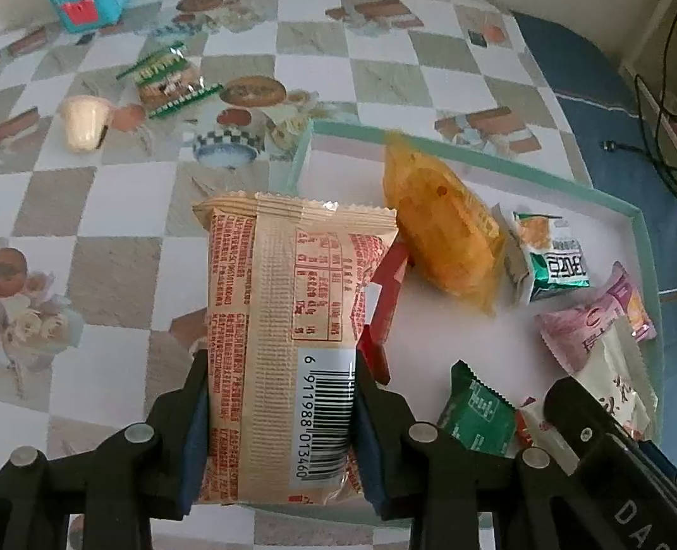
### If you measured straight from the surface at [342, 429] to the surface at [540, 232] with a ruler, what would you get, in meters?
0.203

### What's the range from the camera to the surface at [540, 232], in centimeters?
23.2

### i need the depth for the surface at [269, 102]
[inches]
11.1

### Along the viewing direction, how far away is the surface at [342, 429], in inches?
3.6

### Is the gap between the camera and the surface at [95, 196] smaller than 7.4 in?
No.

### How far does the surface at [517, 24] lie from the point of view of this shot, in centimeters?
36.7

